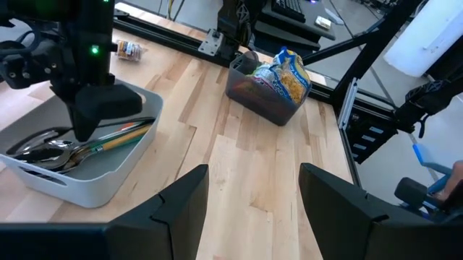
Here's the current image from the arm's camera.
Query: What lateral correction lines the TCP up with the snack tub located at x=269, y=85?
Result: 2.7 inches to the right.
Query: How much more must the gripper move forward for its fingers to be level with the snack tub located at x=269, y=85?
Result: 17.3 inches.
